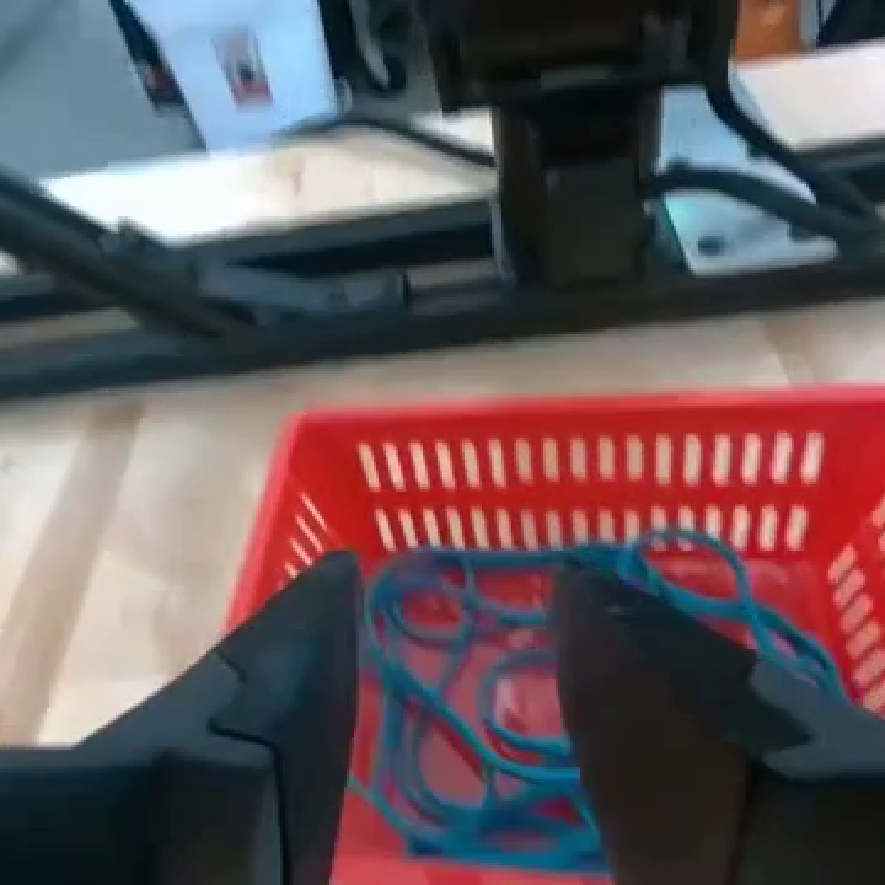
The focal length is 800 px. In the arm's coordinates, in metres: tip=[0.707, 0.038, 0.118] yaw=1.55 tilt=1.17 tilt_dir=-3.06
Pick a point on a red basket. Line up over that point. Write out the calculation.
Red basket: pixel (802, 470)
Going straight down, the gripper lands at: (538, 849)
Gap right in the picture ≈ 0.078 m
Gap up in the picture ≈ 0.073 m
Picture right, in the arm's axes = (cos(yaw), sin(yaw)) = (cos(1.55), sin(1.55)) = (0.021, 1.000)
Picture up, in the arm's axes = (-sin(yaw), cos(yaw)) = (-1.000, 0.021)
Move = gap right × picture right + gap up × picture up = 0.078 × (0.021, 1.000) + 0.073 × (-1.000, 0.021) = (-0.071, 0.080) m
New position = tip + move = (0.707, 0.038) + (-0.071, 0.080) = (0.636, 0.118) m
Distance to move = √((-0.071)² + 0.080²) = 0.107 m
Lined up to begin with (within 0.02 m)? 0.107 ≥ 0.02, so no
